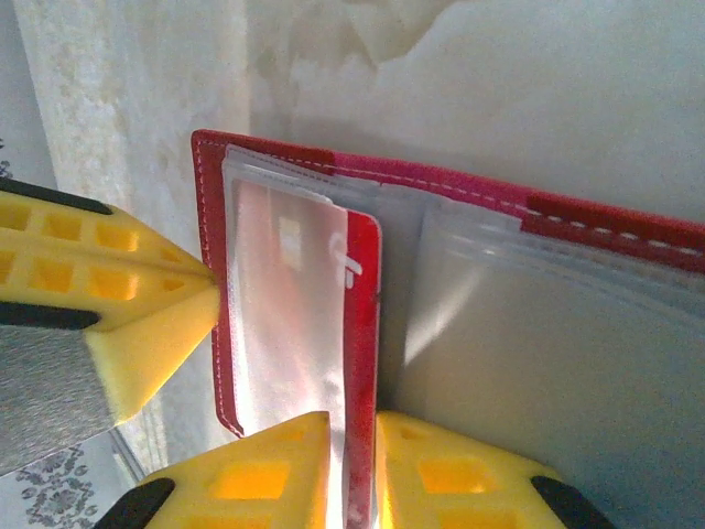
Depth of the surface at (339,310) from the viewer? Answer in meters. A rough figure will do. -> Approximately 0.09 m
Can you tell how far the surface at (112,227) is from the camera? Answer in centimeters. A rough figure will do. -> Approximately 12 cm
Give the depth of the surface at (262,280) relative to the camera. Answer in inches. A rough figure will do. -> Approximately 5 in
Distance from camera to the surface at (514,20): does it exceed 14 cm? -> No
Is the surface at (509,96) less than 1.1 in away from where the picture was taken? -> No
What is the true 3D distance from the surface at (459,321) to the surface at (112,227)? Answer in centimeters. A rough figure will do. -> Approximately 9 cm
